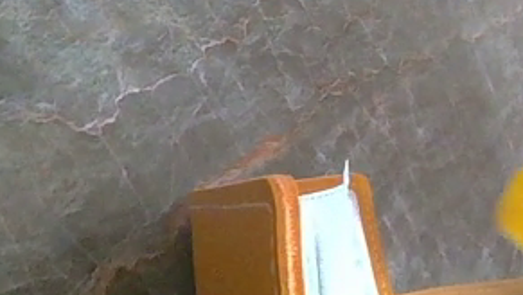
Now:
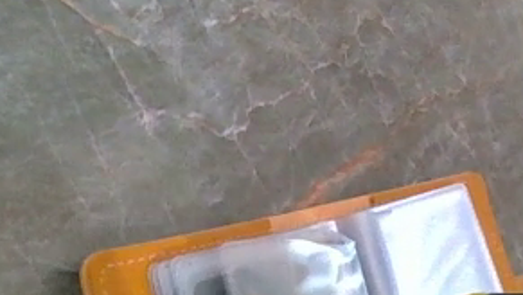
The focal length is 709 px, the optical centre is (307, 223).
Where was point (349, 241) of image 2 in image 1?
moved
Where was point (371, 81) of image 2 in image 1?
[275, 61]
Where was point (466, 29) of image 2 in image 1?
[389, 1]
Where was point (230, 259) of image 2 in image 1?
moved
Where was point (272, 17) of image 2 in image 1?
out of view
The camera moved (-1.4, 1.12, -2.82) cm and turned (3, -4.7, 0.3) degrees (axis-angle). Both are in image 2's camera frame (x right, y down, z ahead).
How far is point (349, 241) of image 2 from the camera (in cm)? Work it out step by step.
Match in image 1: it moved, so can't triangulate
Depth ≈ 19.6 cm
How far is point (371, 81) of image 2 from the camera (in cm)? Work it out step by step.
Match in image 1: (275, 61)
Lens distortion: small
With the camera's turn undone = (275, 61) rotated by (-3, 4.7, -0.3) degrees = (332, 100)
Disparity in x = 332 − 371 = -39 px
Pixels from centre = 332 − 307 = 25 px
Depth = (focal length × move right − pixels from centre × move ahead) / disparity = (709 × (-1.4) − 25 × (-2.82)) / (-39) = (-992.6 − (-70.5)) / (-39) = -922.1 / (-39) = 23.6 cm
